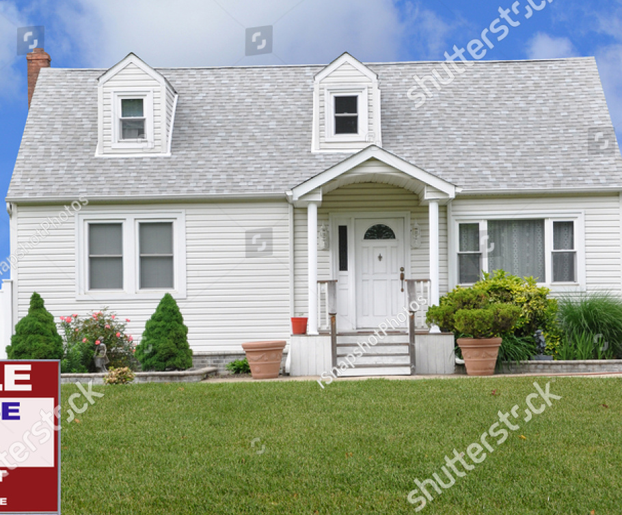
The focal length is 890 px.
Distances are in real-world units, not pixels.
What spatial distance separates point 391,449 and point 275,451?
4.31 feet

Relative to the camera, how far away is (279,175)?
2005 cm

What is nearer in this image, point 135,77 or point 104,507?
point 104,507

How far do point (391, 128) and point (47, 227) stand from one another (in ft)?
27.6

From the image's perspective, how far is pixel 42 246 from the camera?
19385 millimetres

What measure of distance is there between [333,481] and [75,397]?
20.9 feet

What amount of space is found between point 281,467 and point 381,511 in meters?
1.66

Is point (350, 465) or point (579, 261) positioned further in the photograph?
point (579, 261)

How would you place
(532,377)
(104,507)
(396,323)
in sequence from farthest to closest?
(396,323) → (532,377) → (104,507)

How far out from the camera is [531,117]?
21.7m

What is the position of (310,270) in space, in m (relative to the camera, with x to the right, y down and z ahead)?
(-0.01, 0.28, 18.49)

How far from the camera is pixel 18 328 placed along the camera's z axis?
1696 centimetres

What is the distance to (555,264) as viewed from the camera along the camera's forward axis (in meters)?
20.1

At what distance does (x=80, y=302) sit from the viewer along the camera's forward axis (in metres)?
19.3

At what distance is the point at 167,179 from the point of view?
781 inches

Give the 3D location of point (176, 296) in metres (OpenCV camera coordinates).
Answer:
(-3.00, 0.87, 19.52)

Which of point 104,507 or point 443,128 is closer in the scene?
point 104,507

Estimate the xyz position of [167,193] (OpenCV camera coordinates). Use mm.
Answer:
(-3186, -1417, 19473)

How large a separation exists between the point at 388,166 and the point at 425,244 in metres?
2.52

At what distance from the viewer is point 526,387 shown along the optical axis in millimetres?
14212

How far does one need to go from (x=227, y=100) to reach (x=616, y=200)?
374 inches

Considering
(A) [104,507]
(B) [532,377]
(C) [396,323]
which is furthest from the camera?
(C) [396,323]

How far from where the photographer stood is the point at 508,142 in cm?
2105
